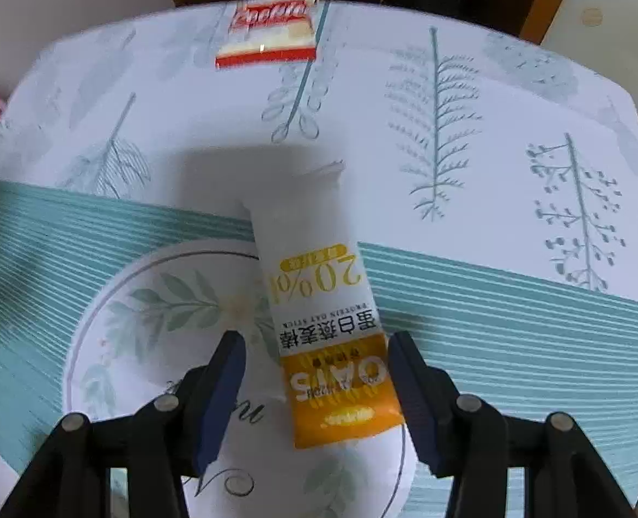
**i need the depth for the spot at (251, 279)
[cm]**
About 15.8 cm

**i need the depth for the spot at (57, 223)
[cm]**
About 17.8 cm

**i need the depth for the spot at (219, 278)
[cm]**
About 16.0 cm

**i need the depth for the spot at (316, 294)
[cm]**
About 13.5 cm

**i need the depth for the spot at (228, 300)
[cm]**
About 15.7 cm

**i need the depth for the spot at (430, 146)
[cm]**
About 17.0 cm

